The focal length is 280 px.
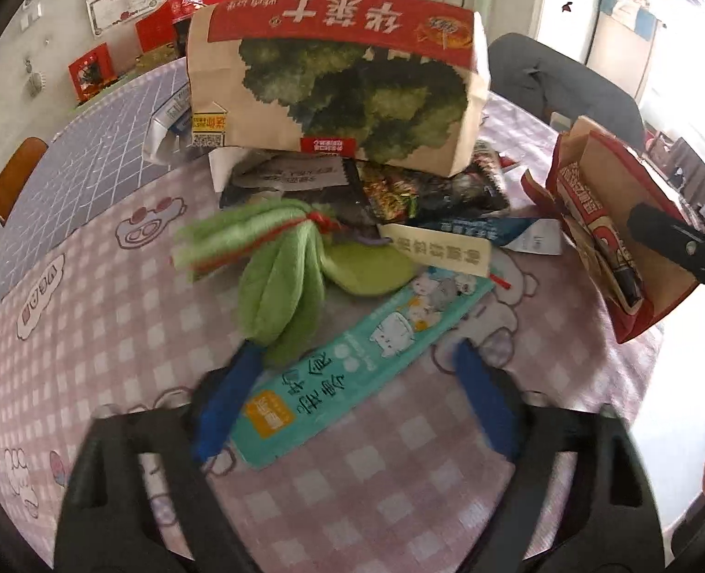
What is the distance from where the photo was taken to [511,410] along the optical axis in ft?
0.242

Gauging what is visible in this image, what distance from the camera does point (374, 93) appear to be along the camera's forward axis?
0.382 ft

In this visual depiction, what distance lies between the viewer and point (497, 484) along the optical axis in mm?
88

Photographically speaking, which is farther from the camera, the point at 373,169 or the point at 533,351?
the point at 373,169

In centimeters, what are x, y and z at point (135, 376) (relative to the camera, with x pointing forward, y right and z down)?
(11.1, -11.2, 4.9)

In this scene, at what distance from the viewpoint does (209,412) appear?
0.243ft

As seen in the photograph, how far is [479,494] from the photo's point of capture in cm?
8.7

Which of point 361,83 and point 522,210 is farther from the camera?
point 522,210

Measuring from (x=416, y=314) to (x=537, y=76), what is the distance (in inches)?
30.02

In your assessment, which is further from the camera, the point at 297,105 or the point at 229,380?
the point at 297,105

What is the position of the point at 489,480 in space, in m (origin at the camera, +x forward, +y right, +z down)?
(0.089, 0.056, 0.083)

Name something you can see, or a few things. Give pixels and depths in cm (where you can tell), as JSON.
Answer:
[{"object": "red band", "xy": [340, 27]}, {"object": "cream tag", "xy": [435, 250], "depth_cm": 13.7}, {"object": "flat teal wrapper", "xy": [356, 366], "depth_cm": 11.8}, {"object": "pink checked tablecloth", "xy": [102, 315]}]

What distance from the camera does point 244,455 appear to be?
0.098 m

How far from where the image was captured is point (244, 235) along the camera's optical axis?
0.390 ft

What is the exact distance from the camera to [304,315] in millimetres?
118

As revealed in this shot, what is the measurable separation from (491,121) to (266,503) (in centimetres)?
34.6

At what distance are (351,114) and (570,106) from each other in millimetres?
698

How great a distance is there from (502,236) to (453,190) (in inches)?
1.51
